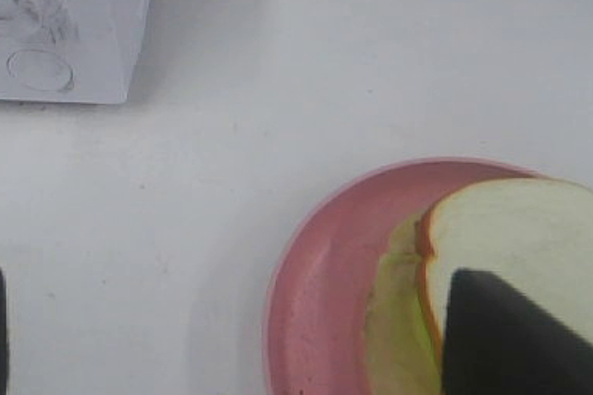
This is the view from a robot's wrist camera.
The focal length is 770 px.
remaining end effector advance to the sandwich, in mm? Number only. -> 213
How far is the sandwich laterally from where the fingertips are, in mm? Number only. Count left as positive. -> -153
